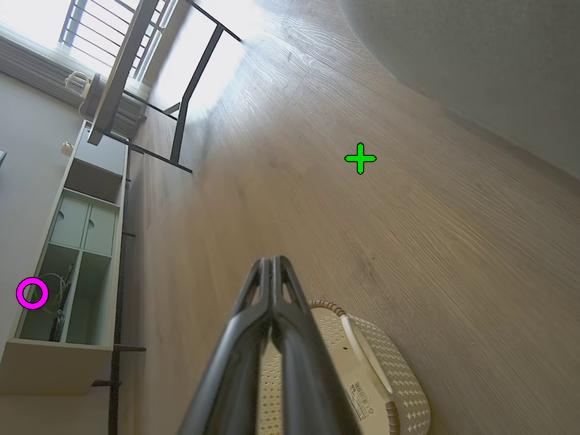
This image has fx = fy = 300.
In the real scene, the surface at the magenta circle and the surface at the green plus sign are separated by 1.432 metres, point to point.
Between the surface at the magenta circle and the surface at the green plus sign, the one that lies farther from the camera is the surface at the magenta circle.
